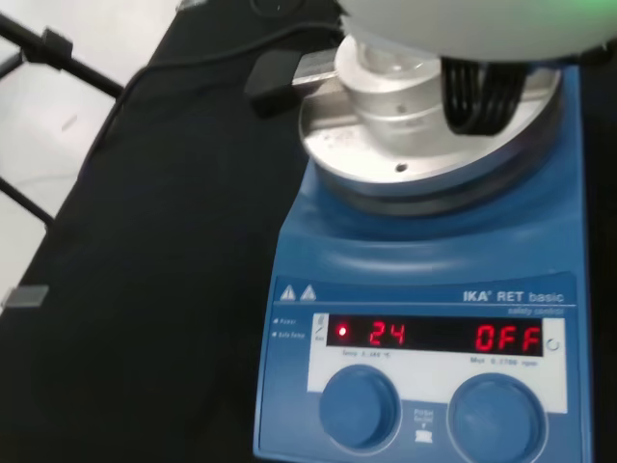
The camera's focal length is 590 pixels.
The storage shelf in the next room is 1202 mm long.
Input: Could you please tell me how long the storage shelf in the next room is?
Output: The storage shelf is 1202 mm long.
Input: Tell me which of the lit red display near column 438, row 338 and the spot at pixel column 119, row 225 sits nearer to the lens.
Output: The lit red display near column 438, row 338
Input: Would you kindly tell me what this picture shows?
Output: A blue IKA RET basic hotplate stirrer with a lit red display sits on a black surface, with a metal block on its round plate.
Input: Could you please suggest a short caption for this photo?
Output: Blue laboratory hotplate stirrer on black surface
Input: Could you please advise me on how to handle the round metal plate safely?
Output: Treat it as possibly hot and avoid touching it with bare hands until you're sure it has cooled.
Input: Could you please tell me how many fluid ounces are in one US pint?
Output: 16 US fluid ounces
